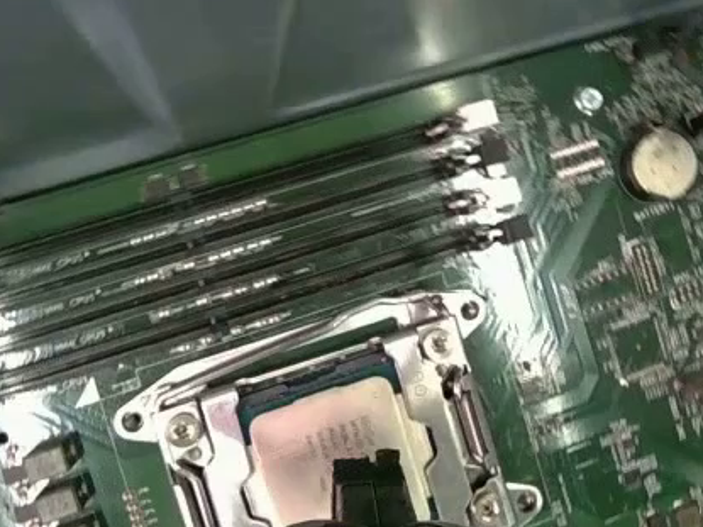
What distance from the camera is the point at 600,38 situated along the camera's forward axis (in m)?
0.193

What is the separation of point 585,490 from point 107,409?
0.133 meters

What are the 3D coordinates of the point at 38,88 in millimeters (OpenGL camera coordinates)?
(-48, 27, -101)

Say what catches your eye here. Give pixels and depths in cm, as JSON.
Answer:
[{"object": "thin metal lever", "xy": [473, 424], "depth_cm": 18.3}, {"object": "cpu cover", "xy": [302, 377], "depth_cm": 17.6}, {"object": "coin battery", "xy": [659, 160], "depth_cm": 19.1}]

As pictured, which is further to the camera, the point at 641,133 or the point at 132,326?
the point at 641,133

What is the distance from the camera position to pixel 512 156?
18.9cm

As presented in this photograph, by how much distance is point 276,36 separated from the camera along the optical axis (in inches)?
4.15

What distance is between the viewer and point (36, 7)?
7.2cm

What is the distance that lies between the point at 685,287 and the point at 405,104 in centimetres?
9.9

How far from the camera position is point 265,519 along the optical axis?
0.571 feet

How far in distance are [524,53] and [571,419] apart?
0.341 ft

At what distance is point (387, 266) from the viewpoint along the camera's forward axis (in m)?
0.182

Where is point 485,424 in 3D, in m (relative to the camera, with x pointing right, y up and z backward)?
(0.036, -0.043, -0.184)

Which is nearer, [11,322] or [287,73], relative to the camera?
[287,73]

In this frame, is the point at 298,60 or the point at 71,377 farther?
the point at 71,377

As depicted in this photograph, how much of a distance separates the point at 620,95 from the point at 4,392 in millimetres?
186

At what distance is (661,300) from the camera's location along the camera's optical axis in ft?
0.651

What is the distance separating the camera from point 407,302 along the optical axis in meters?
0.182
